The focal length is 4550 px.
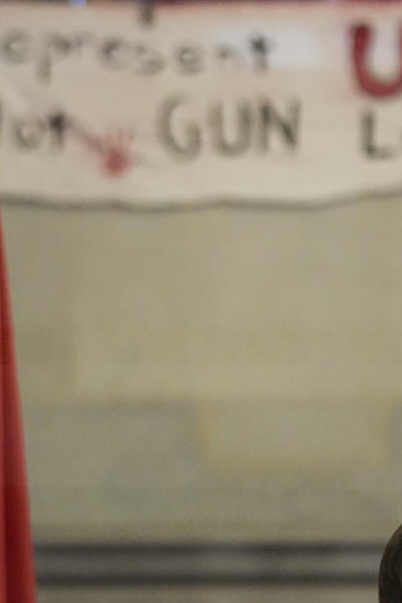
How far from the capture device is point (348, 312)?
9.19 m

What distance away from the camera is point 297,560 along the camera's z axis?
8.69 metres

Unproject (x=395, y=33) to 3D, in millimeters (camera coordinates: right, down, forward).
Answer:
(399, -551, 9340)

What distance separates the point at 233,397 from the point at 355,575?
1.53ft

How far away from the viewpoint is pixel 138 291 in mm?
9084

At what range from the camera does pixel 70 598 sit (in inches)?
328

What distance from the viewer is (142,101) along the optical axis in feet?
29.9

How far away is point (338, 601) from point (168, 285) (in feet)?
3.72

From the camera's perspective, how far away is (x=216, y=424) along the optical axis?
862 cm

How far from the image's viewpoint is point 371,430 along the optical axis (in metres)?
8.84

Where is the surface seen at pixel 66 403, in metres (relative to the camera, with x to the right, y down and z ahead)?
(-0.26, 0.20, 8.74)

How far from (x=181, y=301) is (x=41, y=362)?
55cm

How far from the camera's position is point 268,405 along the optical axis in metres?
8.83

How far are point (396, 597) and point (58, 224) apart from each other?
145 inches

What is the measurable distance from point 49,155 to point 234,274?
1.52ft

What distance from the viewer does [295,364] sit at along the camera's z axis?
29.5 ft

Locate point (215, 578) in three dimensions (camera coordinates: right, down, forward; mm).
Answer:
(28, 527, 8658)

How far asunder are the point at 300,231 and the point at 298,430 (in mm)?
659
